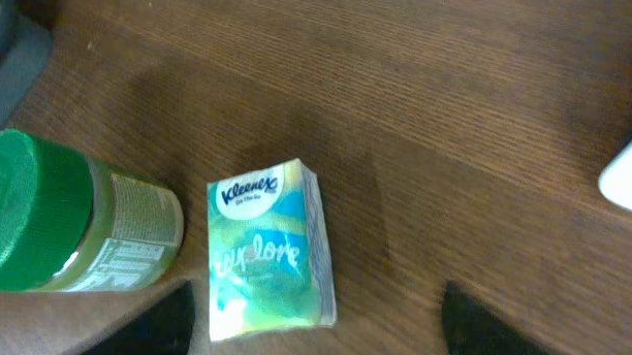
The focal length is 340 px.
- What's the distance to pixel x=577, y=118 from the camera position?
a: 306 mm
b: 638 mm
c: 147 mm
- c
- What's the distance to pixel x=485, y=87 from the camera position?
a: 107 mm
b: 69 mm
c: 45 mm
d: 165 mm
- d
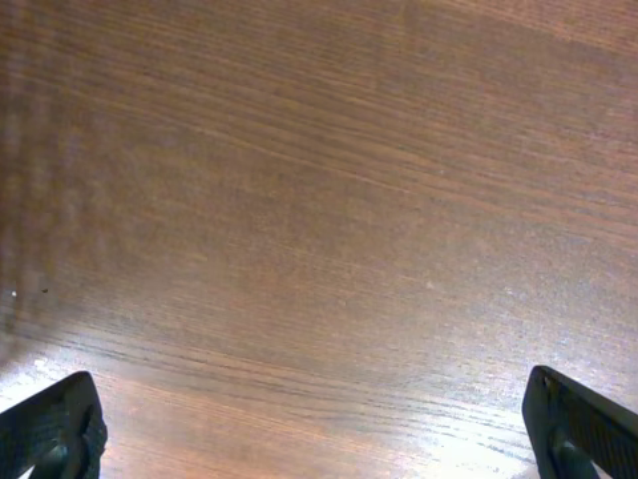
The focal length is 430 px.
- What's the distance to pixel x=290, y=84 from the camera position?
a: 117 mm
b: 255 mm
- b
- What's the distance to pixel x=412, y=375 from the camera position?
a: 84 mm
b: 156 mm
c: 291 mm
d: 45 mm
- c
